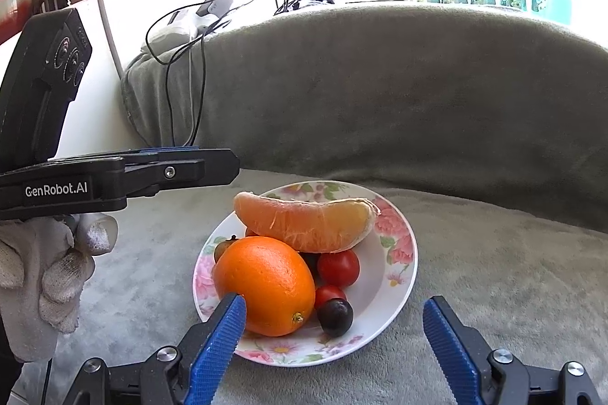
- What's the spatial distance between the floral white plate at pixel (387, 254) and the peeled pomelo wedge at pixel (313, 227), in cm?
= 6
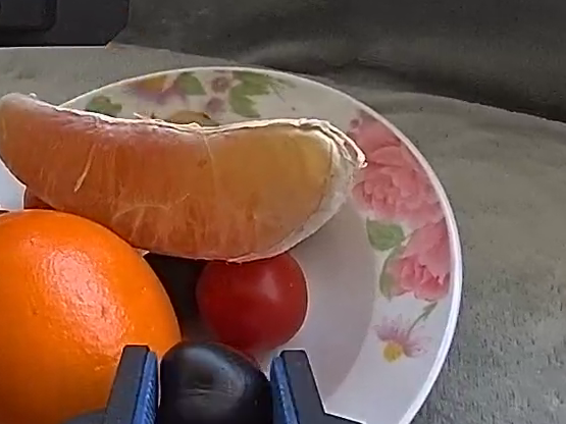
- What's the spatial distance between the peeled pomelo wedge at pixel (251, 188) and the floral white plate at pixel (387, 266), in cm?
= 5
